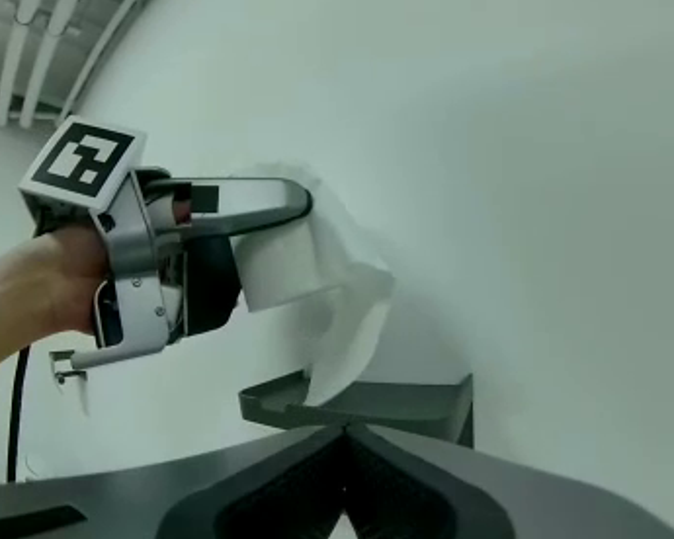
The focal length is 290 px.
Camera-to-pixel <590, 360> range, in centimeters? Round it.
17 cm
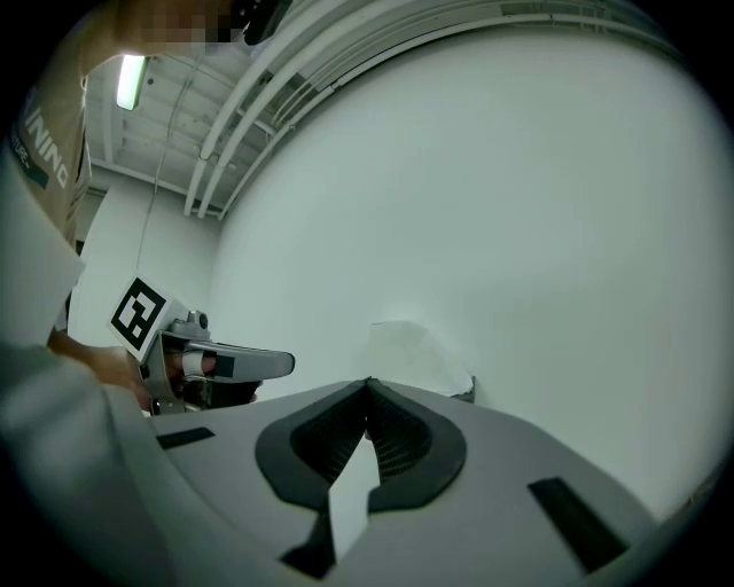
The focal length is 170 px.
Camera-to-pixel <382, 216> range, in centimeters? Round it.
37 cm
